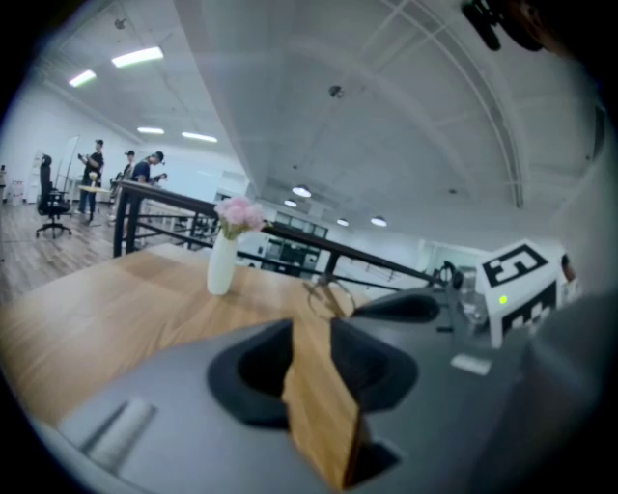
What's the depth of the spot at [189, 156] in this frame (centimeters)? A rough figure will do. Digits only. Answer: 336
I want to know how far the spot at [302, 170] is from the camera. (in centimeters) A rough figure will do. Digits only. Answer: 455
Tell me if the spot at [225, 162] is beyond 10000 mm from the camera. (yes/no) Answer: no
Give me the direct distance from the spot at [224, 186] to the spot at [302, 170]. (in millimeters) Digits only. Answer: 2652
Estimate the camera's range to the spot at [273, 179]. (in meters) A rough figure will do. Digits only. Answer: 5.30
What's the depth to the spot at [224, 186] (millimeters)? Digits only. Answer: 4188
